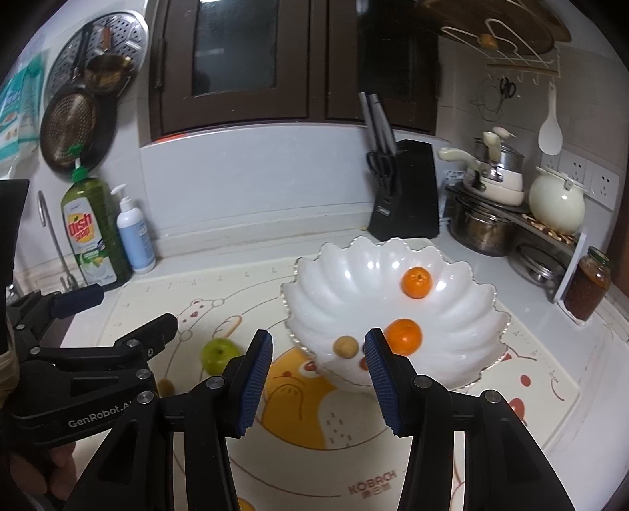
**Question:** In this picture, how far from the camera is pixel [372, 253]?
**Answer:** approximately 0.394 m

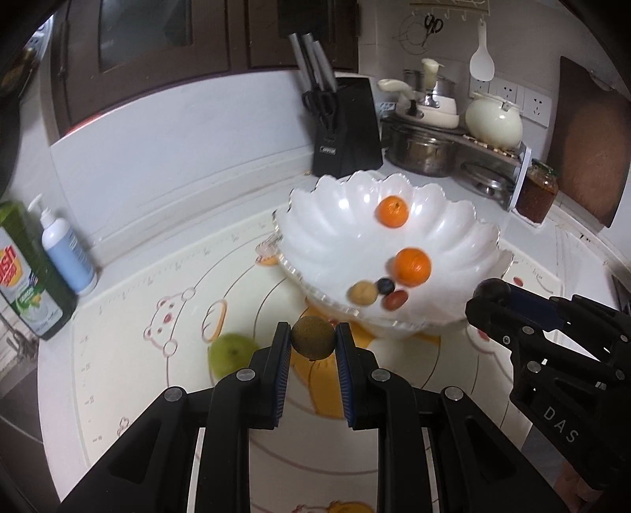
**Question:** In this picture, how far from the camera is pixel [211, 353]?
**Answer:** approximately 0.175 m

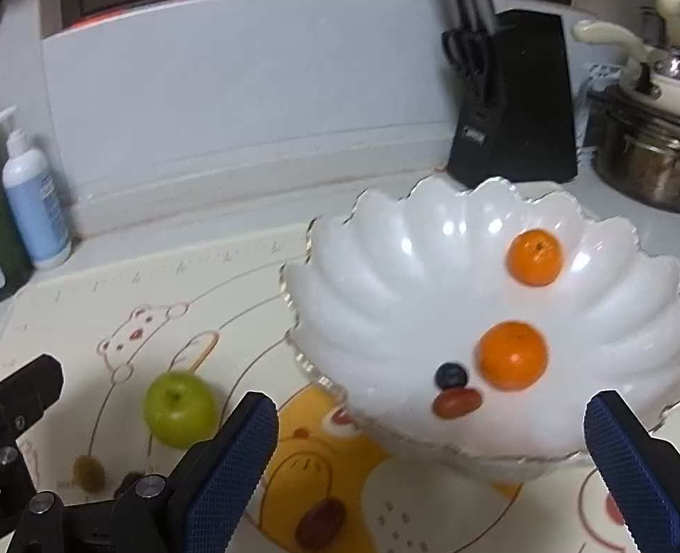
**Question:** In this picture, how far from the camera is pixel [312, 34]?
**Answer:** approximately 0.453 m

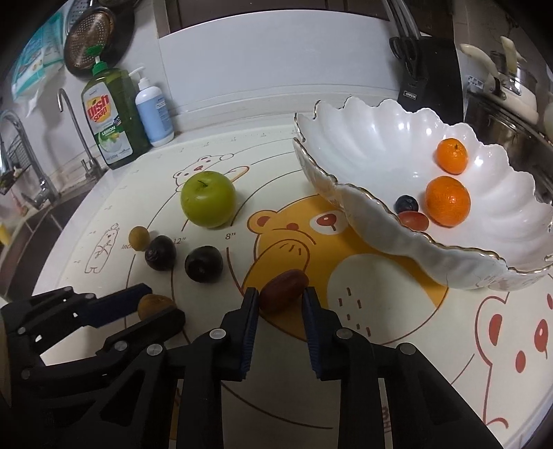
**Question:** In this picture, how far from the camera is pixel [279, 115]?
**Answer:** approximately 0.394 m

